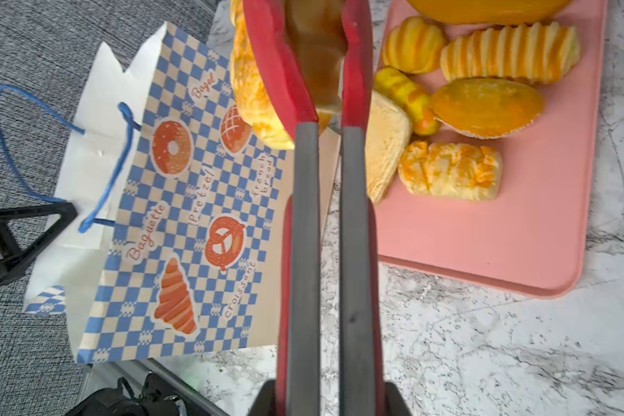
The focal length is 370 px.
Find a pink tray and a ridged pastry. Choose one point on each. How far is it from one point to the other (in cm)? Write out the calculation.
Pink tray: pixel (509, 243), depth ≈ 39.3 cm
Ridged pastry: pixel (440, 170), depth ≈ 40.8 cm
Gap across the image ≈ 10.2 cm
Depth gap = 40.8 - 39.3 = 1.5 cm
Distance = √(gap across the image² + depth gap²) = √(10.2² + 1.5²) = 10.3 cm
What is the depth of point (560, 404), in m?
0.338
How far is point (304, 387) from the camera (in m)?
0.077
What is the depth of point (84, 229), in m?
0.388
